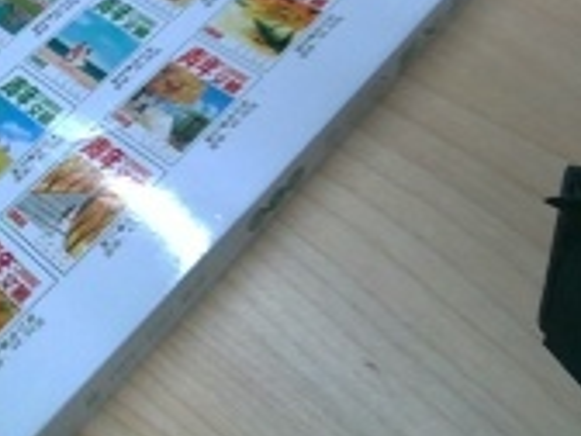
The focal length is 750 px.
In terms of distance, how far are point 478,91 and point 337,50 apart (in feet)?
0.135

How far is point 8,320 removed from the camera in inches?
6.47

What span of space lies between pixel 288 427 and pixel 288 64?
0.088 metres

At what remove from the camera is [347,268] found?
18.5 centimetres

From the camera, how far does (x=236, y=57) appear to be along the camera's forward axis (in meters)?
0.196

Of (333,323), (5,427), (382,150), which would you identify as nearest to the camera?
(5,427)

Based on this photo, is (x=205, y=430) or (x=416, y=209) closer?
(x=205, y=430)

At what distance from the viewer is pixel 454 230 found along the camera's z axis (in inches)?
7.46

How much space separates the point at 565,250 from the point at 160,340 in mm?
107

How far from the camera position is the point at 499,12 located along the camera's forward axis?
0.724 feet

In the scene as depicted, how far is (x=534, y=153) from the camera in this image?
7.82 inches

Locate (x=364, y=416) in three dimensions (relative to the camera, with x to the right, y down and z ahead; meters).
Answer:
(0.015, 0.042, 0.169)

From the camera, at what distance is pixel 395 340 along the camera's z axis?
177mm

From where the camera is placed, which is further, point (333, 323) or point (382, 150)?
point (382, 150)

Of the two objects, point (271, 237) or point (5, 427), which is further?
point (271, 237)

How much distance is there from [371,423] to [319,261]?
3.9cm

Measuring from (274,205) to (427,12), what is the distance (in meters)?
0.066

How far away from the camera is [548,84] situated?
20.8 cm

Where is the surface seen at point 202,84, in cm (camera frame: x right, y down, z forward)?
(-2.3, -3.5, 19.2)

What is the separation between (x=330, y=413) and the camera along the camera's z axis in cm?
17.0

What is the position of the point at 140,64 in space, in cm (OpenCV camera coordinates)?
(-4.0, -4.1, 19.6)

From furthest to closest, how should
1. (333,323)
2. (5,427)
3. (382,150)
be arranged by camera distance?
(382,150) > (333,323) > (5,427)

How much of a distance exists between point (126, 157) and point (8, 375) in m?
0.058
